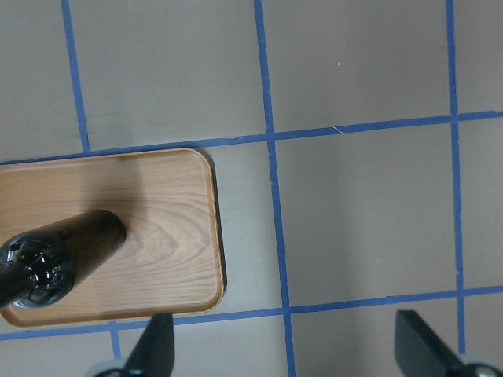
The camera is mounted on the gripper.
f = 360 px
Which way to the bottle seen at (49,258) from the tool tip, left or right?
Left.
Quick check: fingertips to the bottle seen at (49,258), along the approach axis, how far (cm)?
15.5 cm.
